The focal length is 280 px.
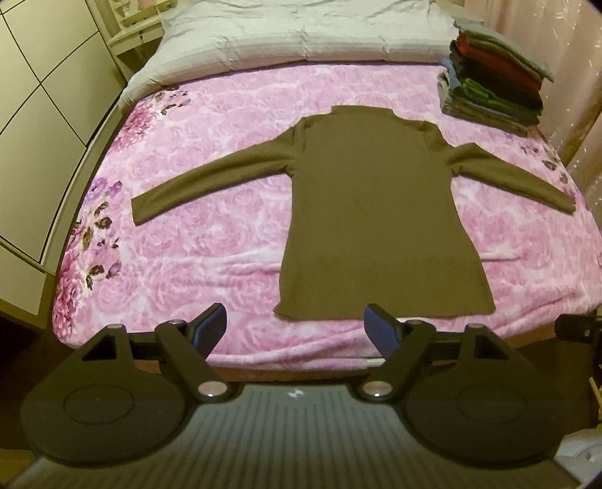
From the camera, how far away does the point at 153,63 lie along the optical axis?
0.88m

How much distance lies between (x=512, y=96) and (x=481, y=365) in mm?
844

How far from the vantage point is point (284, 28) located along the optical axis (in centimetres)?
79.4

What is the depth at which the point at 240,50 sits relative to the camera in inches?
31.68

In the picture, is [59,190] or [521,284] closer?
[521,284]

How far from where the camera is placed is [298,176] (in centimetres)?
59.7

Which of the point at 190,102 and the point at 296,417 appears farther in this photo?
the point at 190,102

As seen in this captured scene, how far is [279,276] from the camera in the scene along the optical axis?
48.4 centimetres

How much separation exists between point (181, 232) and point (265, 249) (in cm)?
19.4

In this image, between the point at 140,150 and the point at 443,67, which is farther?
the point at 443,67

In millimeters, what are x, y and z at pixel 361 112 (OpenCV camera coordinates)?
(166, -359, 694)

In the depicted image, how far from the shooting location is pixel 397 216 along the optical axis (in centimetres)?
52.6

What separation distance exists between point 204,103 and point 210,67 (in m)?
0.20

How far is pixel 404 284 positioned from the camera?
1.493 feet

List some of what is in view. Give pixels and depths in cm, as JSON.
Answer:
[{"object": "pillow", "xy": [286, 33], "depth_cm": 78.5}]

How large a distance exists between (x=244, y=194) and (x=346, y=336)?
36.5 cm

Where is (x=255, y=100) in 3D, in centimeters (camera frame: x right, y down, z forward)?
(-13.8, -44.0, 77.3)

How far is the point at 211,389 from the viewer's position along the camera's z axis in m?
0.06
